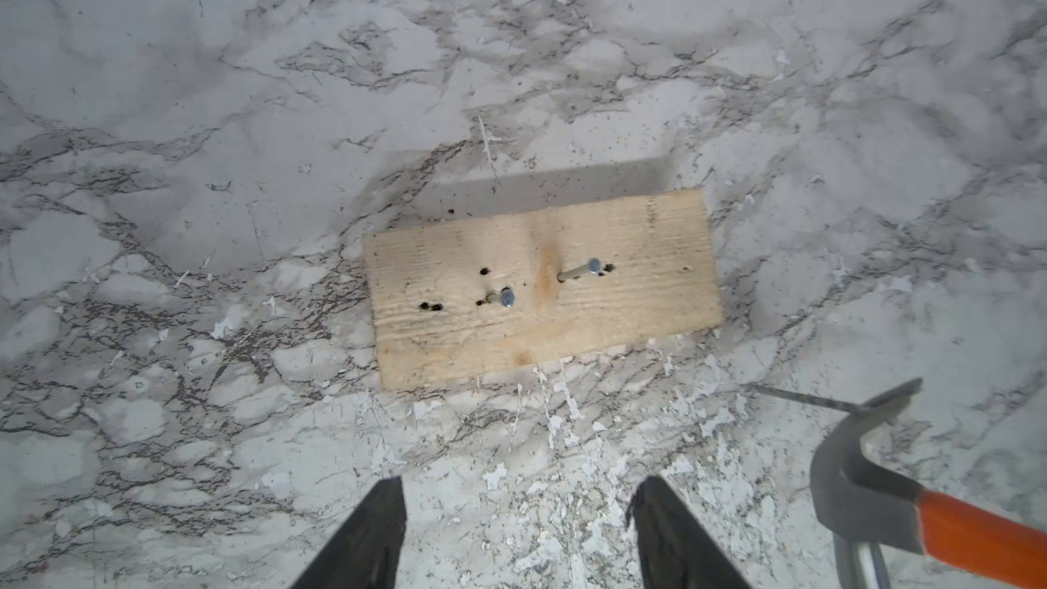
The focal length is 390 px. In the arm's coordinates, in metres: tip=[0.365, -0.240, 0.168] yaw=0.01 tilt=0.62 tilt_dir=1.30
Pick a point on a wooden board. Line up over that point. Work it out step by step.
Wooden board: at (648, 234)
Going straight down, the gripper lands at: (465, 389)
Offset right in the image ~ 0.104 m
Offset up in the image ~ 0.086 m
Image right, in the arm's axes = (cos(yaw), sin(yaw)) = (cos(0.01), sin(0.01)) = (1.000, 0.010)
Image up, in the arm's axes = (-sin(yaw), cos(yaw)) = (-0.010, 1.000)
Move = offset right * image right + offset up * image up = 0.104 * (1.000, 0.010) + 0.086 * (-0.010, 1.000) = (0.103, 0.087) m
Goal = tip + move = (0.365, -0.240) + (0.103, 0.087) = (0.468, -0.153) m
Distance to move = sqrt(0.103**2 + 0.087**2) = 0.135 m
Lined up already (within 0.02 m)? 0.135 >= 0.02, so no
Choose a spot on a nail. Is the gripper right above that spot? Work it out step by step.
Nail: at (590, 266)
Going straight down, the gripper lands at: (465, 389)
Offset right in the image ~ 0.067 m
Offset up in the image ~ 0.067 m
Image right, in the arm's axes = (cos(yaw), sin(yaw)) = (cos(0.01), sin(0.01)) = (1.000, 0.010)
Image up, in the arm's axes = (-sin(yaw), cos(yaw)) = (-0.010, 1.000)
Move = offset right * image right + offset up * image up = 0.067 * (1.000, 0.010) + 0.067 * (-0.010, 1.000) = (0.066, 0.068) m
Goal = tip + move = (0.365, -0.240) + (0.066, 0.068) = (0.431, -0.172) m
Distance to move = sqrt(0.066**2 + 0.068**2) = 0.095 m
Lined up (within 0.02 m)? 0.095 >= 0.02, so no
